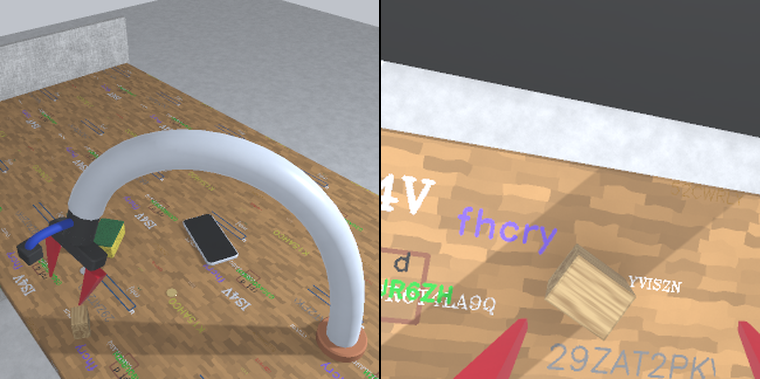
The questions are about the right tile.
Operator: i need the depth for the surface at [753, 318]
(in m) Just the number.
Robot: 0.254
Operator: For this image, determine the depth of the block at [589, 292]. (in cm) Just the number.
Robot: 20.7
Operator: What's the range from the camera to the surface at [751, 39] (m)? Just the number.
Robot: 0.535
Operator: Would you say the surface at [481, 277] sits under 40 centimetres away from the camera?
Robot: yes
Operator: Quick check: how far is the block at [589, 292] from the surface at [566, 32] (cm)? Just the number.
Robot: 57.1
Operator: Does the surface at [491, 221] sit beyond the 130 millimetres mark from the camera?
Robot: yes
